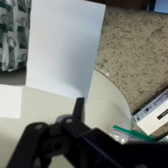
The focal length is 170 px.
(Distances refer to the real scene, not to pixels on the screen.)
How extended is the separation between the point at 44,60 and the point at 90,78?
50 mm

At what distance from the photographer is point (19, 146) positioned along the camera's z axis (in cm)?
9.4

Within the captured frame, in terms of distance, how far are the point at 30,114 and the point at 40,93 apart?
0.060 meters

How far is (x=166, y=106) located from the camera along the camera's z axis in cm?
32.9

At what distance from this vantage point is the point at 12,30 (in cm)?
19.8

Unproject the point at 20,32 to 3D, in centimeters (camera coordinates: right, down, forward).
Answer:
(-7.4, -6.0, 20.8)

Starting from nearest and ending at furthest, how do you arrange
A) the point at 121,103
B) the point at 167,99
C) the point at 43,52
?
the point at 43,52
the point at 167,99
the point at 121,103

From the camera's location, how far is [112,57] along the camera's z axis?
340 millimetres

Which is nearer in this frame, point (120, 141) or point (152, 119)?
point (152, 119)

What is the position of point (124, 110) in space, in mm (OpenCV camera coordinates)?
(93, 60, 382)

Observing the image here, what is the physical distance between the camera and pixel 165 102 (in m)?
0.326

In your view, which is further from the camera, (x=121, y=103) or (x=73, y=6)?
(x=121, y=103)

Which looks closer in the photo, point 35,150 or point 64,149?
point 35,150

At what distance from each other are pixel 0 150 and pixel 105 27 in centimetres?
39.0

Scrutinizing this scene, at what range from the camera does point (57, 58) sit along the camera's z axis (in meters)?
0.167

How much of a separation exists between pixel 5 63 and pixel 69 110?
20.9 cm

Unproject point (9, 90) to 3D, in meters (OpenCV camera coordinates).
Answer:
(-0.081, 0.007, 0.195)

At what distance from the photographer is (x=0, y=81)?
0.199 meters

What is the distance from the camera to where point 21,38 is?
0.211 metres

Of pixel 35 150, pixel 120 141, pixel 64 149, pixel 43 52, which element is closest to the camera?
pixel 35 150

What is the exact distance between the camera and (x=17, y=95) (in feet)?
0.645

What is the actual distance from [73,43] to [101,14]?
35mm

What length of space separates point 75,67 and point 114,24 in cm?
19.5
